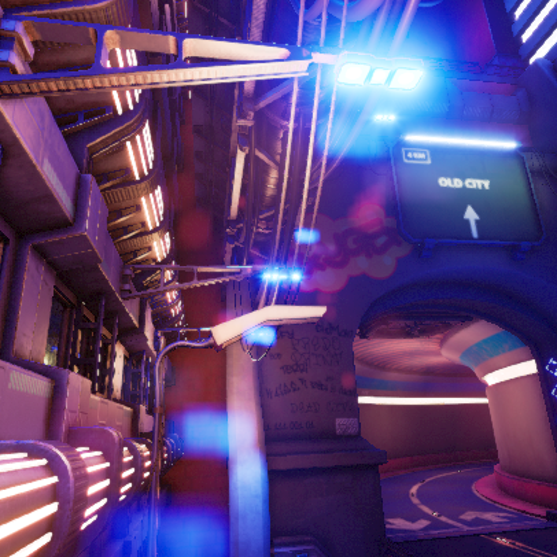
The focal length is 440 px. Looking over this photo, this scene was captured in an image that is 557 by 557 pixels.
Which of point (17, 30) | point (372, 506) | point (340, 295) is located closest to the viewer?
point (17, 30)

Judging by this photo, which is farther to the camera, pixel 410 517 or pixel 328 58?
pixel 410 517

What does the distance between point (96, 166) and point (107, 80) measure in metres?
3.53

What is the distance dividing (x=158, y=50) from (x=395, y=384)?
56279 mm

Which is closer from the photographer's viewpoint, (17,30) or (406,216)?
(17,30)

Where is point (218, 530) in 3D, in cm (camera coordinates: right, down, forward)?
(-238, 1011, 1769)

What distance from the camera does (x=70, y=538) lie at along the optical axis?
114 inches

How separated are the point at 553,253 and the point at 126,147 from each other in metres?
22.8

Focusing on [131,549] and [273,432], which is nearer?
[131,549]

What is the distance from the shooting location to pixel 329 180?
2097cm

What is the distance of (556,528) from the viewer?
821 inches

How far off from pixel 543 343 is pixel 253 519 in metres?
20.6

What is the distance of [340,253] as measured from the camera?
66.9 ft

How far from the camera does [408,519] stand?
24843 mm

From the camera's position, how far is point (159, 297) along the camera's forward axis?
12.8m

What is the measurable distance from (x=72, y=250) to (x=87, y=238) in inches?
12.7

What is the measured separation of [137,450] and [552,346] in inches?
1008

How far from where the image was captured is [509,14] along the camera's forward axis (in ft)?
118

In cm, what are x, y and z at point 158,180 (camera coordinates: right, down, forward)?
(-203, -167, 750)

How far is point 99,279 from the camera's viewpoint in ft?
21.3

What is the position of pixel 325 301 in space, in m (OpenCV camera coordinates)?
(2.13, 1.00, 19.48)

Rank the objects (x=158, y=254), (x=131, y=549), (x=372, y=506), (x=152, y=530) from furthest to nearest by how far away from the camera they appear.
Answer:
(x=372, y=506)
(x=158, y=254)
(x=131, y=549)
(x=152, y=530)

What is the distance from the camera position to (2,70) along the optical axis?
3028 mm
